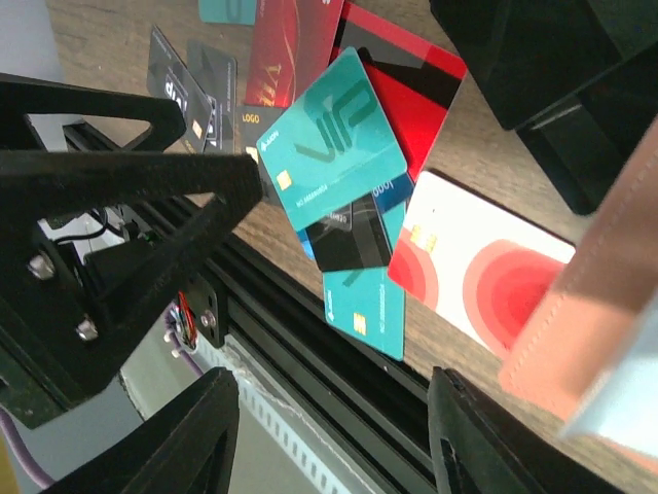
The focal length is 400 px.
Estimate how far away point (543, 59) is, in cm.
11.4
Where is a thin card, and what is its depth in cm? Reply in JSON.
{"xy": [213, 67], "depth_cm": 23.5}
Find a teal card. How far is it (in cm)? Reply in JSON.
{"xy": [330, 149], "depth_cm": 18.4}
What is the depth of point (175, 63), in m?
0.265
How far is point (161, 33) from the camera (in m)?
0.267
